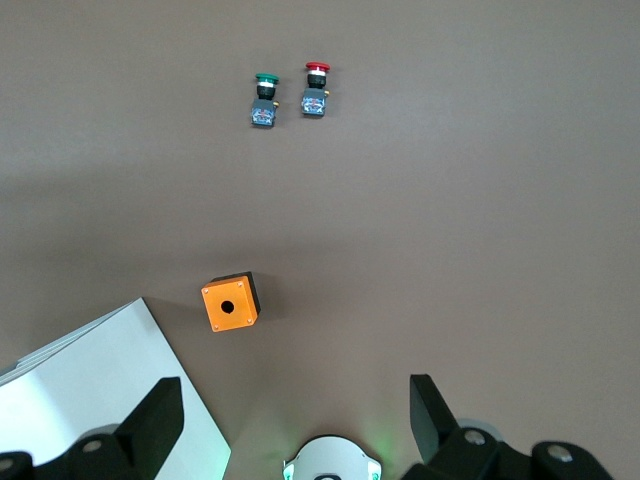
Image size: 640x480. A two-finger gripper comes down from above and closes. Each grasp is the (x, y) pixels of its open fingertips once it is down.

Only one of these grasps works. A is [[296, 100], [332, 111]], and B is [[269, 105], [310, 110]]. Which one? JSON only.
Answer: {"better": "A", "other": "finger_hits_object"}

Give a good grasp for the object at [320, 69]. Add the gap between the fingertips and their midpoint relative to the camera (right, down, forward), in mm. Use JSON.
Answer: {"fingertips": [[300, 88], [334, 93]], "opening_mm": 56, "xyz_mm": [-8, -242, 621]}

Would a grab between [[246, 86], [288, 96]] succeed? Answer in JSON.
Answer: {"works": true}

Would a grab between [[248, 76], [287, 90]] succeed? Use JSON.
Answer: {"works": true}

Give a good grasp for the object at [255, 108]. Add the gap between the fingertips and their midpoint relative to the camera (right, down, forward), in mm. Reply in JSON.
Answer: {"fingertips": [[250, 98], [285, 104]], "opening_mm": 58, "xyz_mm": [-89, -228, 628]}

